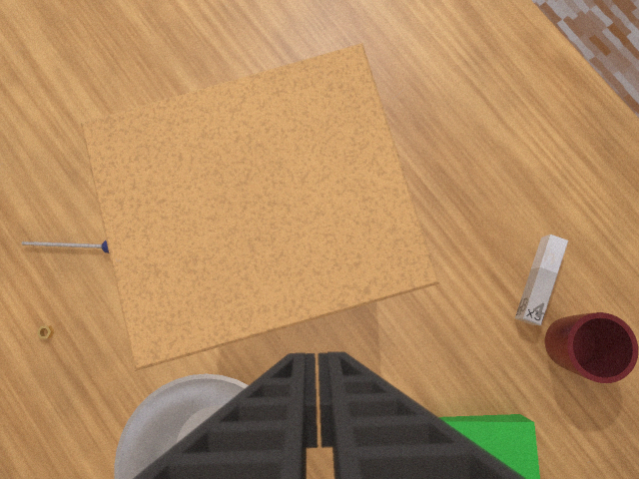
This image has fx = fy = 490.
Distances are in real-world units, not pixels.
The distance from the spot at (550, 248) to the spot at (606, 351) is 0.08m.
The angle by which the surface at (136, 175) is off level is 0°.
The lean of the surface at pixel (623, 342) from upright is 3°.
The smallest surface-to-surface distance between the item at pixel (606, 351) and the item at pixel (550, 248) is 0.01m.
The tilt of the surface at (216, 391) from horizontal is 51°.
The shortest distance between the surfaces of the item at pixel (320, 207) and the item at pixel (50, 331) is 0.15m.
